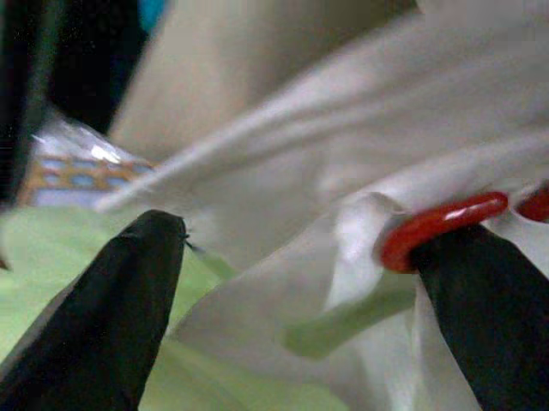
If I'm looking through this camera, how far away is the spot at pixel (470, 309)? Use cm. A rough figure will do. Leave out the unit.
7
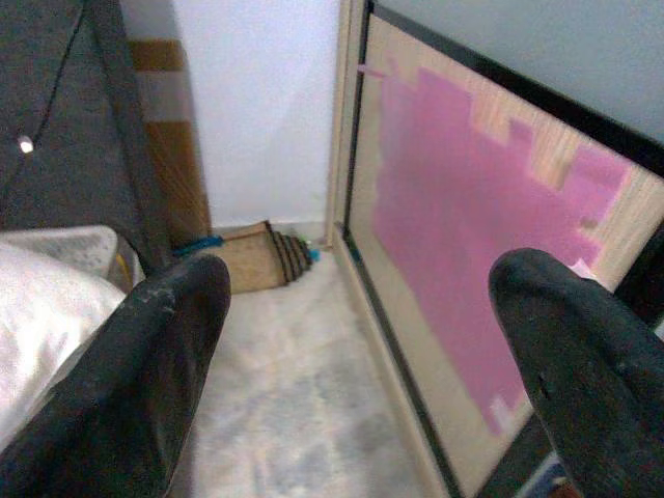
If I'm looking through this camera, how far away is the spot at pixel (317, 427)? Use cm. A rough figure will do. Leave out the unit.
85
